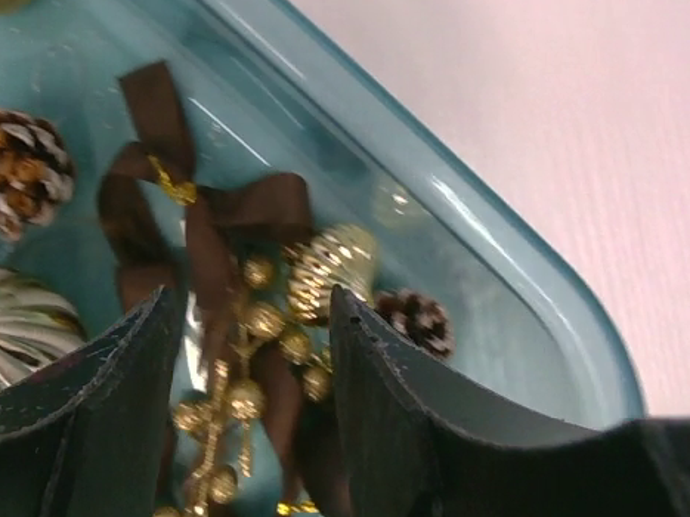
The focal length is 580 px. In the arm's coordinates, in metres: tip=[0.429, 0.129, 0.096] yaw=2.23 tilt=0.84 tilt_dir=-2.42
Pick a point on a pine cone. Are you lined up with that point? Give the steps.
Pine cone: at (6, 172)
Spot straight below the gripper: (264, 273)
Offset right in the picture ≈ -0.082 m
Offset up in the picture ≈ 0.034 m
Picture right, in the arm's axes = (cos(yaw), sin(yaw)) = (cos(2.23), sin(2.23)) = (-0.612, 0.790)
Picture up, in the arm's axes = (-sin(yaw), cos(yaw)) = (-0.790, -0.612)
Move = offset right × picture right + offset up × picture up = -0.082 × (-0.612, 0.790) + 0.034 × (-0.790, -0.612) = (0.023, -0.086) m
New position = tip + move = (0.429, 0.129) + (0.023, -0.086) = (0.452, 0.043) m
Length of the move = √(0.023² + (-0.086)²) = 0.089 m
Lined up (within 0.02 m)? 0.089 ≥ 0.02, so no
